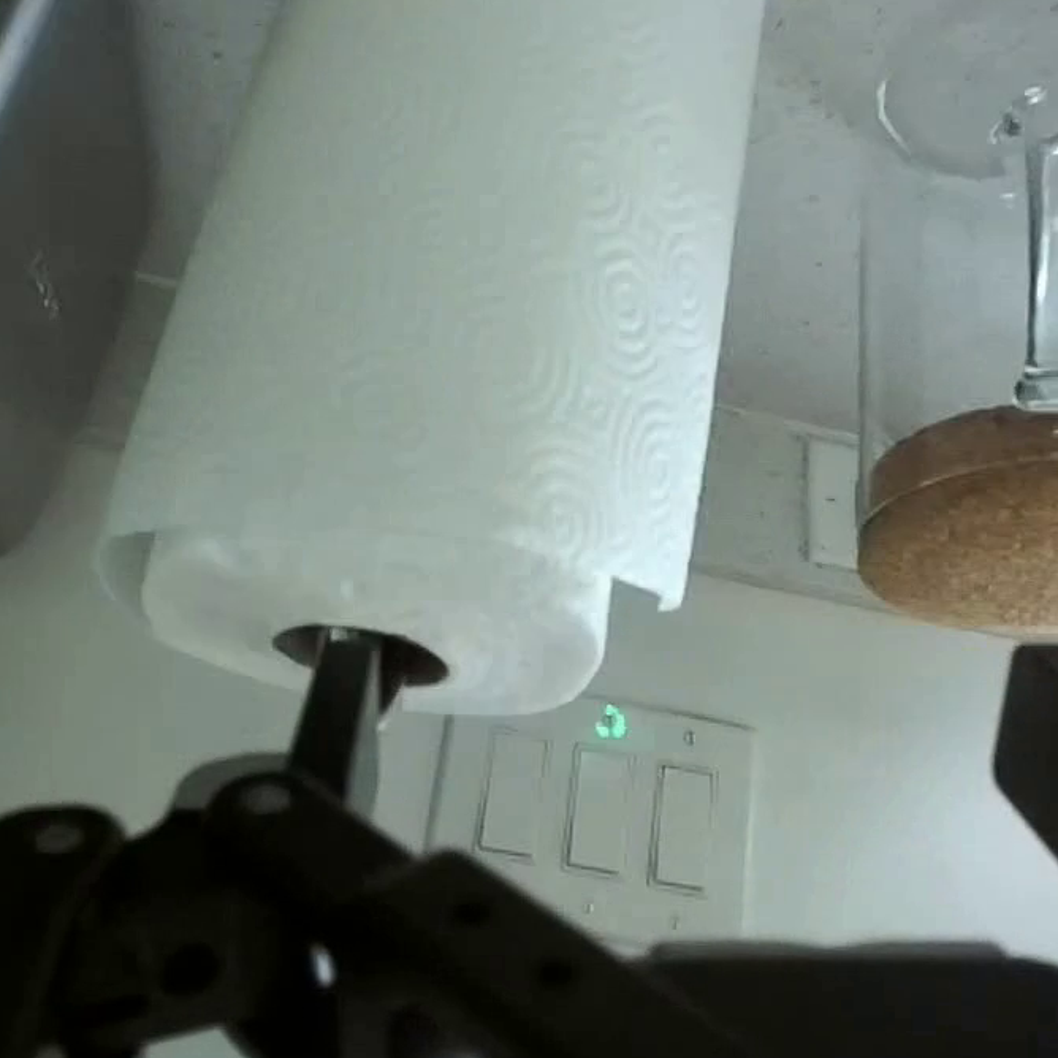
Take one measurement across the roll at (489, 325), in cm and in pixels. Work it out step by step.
Actual size ≈ 13.0 cm
Opposite edges: (186, 282), (717, 358)
Size in the image = sqrt((717 - 186)^2 + (358 - 282)^2) = 536 px
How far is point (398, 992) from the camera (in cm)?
9.1
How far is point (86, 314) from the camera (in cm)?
52.0
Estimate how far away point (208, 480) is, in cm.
24.1
